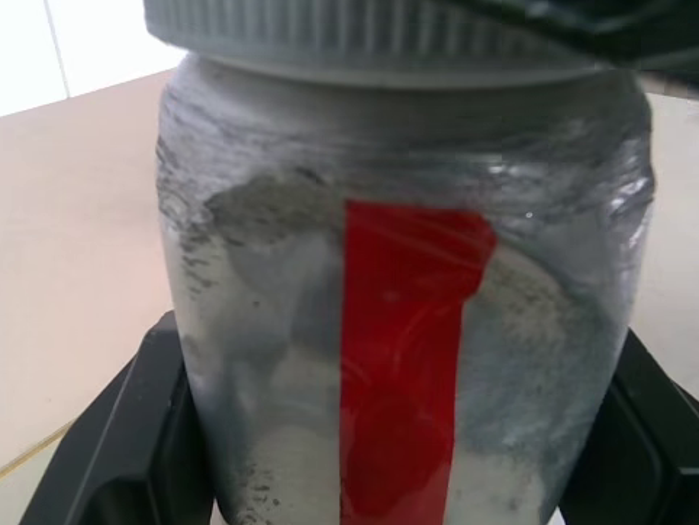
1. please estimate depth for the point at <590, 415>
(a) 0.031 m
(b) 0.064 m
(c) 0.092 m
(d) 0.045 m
(b) 0.064 m
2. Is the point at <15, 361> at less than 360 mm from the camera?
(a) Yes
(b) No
(a) Yes
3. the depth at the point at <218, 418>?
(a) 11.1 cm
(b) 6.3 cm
(b) 6.3 cm
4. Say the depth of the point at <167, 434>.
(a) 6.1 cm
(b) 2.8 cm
(a) 6.1 cm
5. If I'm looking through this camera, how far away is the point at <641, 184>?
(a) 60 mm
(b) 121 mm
(a) 60 mm
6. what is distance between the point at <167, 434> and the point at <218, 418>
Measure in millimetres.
6 mm
